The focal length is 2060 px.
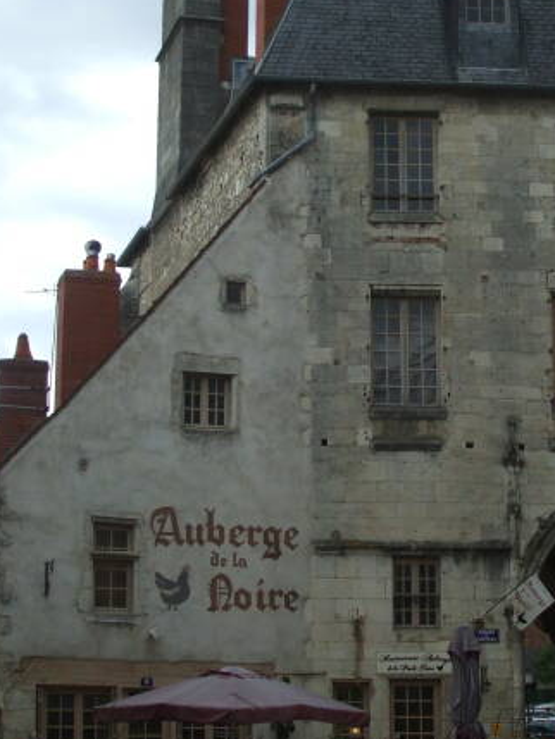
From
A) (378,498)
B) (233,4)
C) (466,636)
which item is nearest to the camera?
(466,636)

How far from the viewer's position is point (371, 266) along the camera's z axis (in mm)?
28867

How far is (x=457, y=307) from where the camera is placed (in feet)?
94.4

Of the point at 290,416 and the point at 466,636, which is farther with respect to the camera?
the point at 290,416

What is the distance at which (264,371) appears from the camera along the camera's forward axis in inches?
1116

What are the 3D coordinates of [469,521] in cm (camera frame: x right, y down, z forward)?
(264, 208, 2821)

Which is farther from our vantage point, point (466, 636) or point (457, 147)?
point (457, 147)

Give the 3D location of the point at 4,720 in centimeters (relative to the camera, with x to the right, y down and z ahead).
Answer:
(-346, 446, 2639)

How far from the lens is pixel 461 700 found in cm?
2329

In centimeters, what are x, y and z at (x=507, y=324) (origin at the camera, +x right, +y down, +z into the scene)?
(323, -63, 2880)

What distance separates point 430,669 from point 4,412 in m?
9.31

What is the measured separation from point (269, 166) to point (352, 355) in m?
2.93

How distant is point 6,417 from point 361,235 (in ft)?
25.4

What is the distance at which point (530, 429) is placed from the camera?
2857cm

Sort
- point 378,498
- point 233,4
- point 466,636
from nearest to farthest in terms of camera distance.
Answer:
point 466,636 → point 378,498 → point 233,4

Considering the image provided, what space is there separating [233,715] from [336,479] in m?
7.69

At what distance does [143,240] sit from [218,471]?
1108 cm

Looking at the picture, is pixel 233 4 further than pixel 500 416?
Yes

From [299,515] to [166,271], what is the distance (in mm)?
9395

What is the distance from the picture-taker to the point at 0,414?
33.6 m

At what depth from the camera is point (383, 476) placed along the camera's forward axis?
2830 centimetres

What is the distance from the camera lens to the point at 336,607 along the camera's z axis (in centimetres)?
2788

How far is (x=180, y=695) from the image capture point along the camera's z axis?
21443 mm
